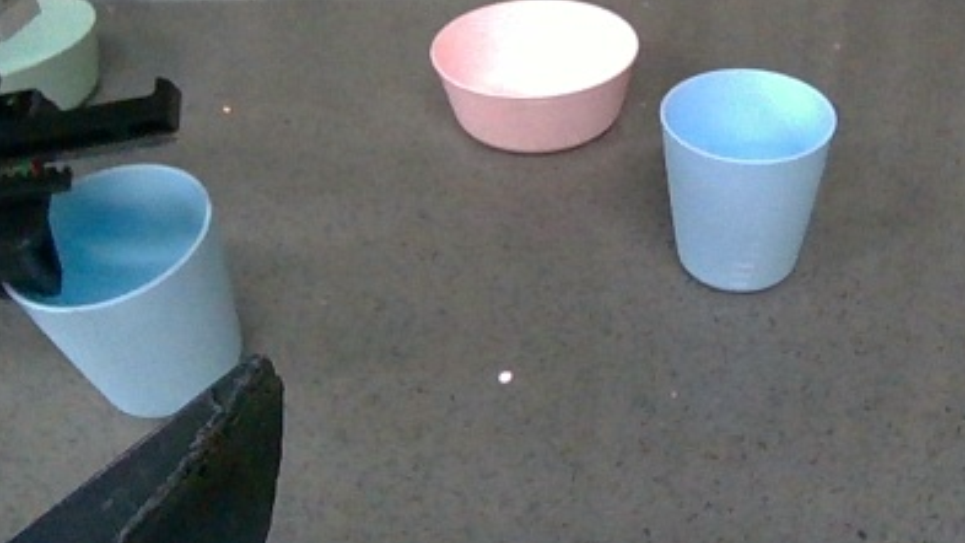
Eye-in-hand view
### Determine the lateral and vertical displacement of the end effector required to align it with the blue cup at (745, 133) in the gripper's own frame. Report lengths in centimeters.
Right 6.0 centimeters, then down 15.7 centimeters

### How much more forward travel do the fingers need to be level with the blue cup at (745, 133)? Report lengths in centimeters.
34.0 centimeters

